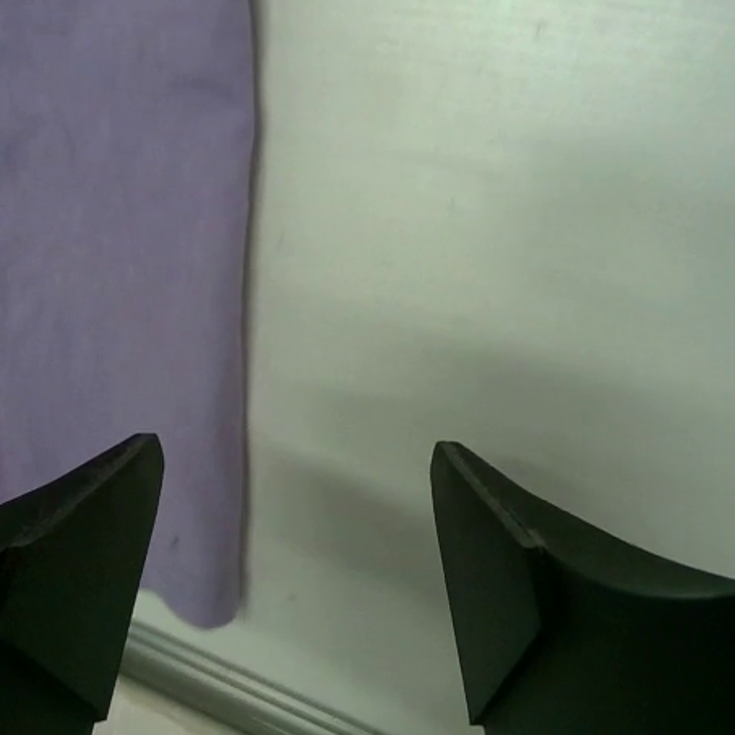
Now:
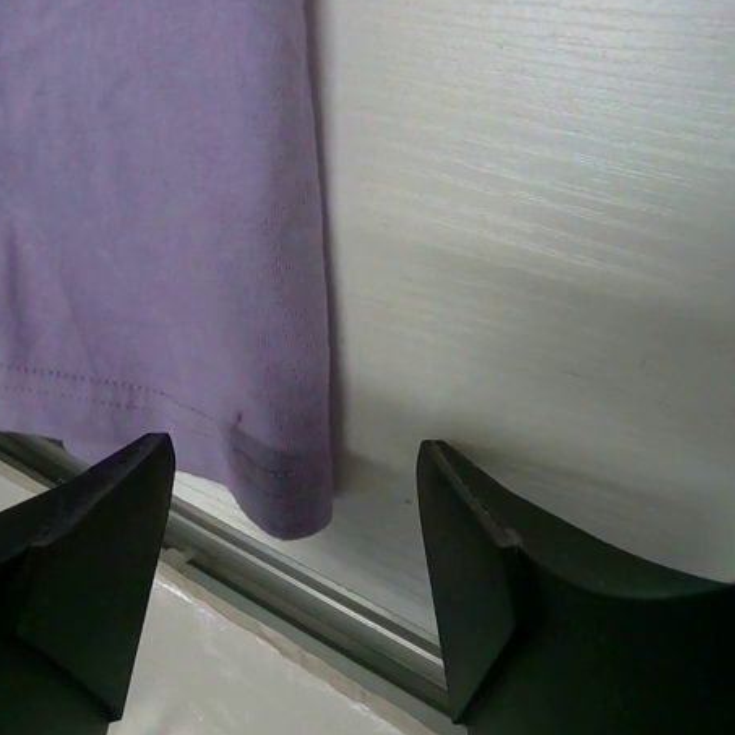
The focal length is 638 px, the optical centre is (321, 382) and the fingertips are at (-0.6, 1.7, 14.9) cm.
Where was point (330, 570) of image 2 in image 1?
[235, 659]
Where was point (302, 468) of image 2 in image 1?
[219, 579]
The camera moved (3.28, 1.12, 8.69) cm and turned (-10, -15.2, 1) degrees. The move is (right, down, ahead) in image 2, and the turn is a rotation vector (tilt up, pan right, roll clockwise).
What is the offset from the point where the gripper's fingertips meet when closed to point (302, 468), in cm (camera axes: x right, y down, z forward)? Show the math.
Same point in image 1: (219, 579)
Lens distortion: small
With the camera's turn undone = (219, 579) rotated by (10, 15.2, -1) degrees = (393, 461)
Disparity in x = 393 − 302 = 91 px
Pixels from centre = 393 − 321 = 72 px
Depth = (focal length × move right − pixels from centre × move ahead) ÷ disparity = (638 × 3.28 − 72 × 8.69) ÷ 91 = (2092.64 − 625.68) ÷ 91 = 1466.96 ÷ 91 = 16.1 cm
Right of the camera = (x − centre x) × depth ÷ focal length = (302 − 321) × 16.1 ÷ 638 = -0.5 cm
Down from the camera = (y − centre y) × depth ÷ focal length = (468 − 382) × 16.1 ÷ 638 = 2.2 cm
From the fingertips = (right, down, depth) − fingertips = (-0.5, 2.2, 16.1) − (-0.6, 1.7, 14.9) = (0.1, 0.5, 1.2) cm
Between the fingers? maybe
